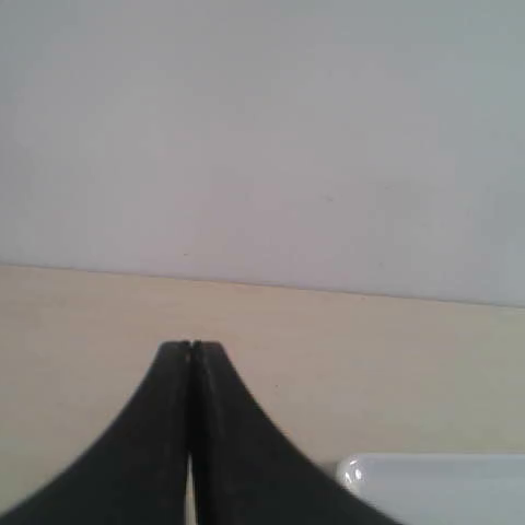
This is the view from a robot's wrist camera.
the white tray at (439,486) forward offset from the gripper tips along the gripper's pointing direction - 0.222 m
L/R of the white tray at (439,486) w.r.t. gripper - right
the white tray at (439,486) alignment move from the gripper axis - right: 0.188 m / down: 0.251 m
